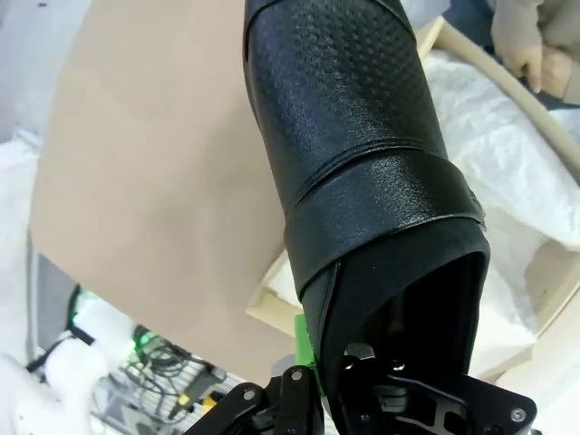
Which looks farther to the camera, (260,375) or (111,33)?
(260,375)

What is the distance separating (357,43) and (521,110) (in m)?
0.235

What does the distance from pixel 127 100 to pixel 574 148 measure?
544mm

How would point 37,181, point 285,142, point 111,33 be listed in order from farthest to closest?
point 37,181
point 111,33
point 285,142

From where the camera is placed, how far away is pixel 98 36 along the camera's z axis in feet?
1.154

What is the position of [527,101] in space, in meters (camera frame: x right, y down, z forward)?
(0.211, -0.122, 0.228)

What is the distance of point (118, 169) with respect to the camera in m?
0.427

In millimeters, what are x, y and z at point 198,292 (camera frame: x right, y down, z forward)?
(-151, 89, 486)

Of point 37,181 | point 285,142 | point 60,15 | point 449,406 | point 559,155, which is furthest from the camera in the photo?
point 60,15

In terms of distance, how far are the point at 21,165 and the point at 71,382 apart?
63.15 inches

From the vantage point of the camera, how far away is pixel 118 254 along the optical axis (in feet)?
1.577

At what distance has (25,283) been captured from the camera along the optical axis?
61.05 inches

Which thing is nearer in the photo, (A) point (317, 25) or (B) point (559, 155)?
(A) point (317, 25)

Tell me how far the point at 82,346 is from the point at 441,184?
695mm

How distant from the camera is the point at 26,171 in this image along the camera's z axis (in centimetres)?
139.7

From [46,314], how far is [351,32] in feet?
8.059

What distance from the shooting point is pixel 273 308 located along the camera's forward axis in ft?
1.520

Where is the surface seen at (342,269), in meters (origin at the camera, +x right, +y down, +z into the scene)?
(0.013, 0.010, 0.092)

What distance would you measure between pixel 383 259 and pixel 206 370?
0.723 meters

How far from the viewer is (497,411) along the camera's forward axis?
6.9 cm

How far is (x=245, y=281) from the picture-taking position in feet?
1.540

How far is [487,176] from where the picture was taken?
0.260 meters

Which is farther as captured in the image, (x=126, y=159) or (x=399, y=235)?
(x=126, y=159)
